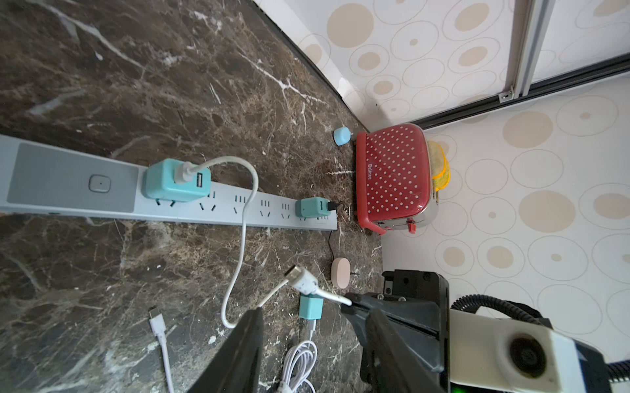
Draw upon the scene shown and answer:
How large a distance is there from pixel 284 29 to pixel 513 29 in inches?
19.73

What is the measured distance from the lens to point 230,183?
1.008 feet

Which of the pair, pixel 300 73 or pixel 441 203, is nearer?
pixel 300 73

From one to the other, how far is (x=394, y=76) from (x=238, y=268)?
2.066ft

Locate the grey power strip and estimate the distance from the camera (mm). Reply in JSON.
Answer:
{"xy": [72, 180], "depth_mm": 162}

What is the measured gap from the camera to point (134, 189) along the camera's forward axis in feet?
0.629

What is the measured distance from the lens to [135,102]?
22.7 centimetres

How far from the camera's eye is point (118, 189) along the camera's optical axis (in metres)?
0.183

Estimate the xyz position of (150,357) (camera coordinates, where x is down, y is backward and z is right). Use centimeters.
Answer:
(14.5, -21.1, -15.5)

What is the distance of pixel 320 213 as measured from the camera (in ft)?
1.124

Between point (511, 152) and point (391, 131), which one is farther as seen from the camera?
point (511, 152)

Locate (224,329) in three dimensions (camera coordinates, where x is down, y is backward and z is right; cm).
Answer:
(15.5, -27.3, -10.9)

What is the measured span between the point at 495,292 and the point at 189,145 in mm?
816

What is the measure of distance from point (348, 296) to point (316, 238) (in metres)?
0.295

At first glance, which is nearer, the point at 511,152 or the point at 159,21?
the point at 159,21

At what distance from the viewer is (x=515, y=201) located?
627 millimetres

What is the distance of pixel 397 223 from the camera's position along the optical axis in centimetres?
59.8

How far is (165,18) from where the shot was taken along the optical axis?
26.3 centimetres
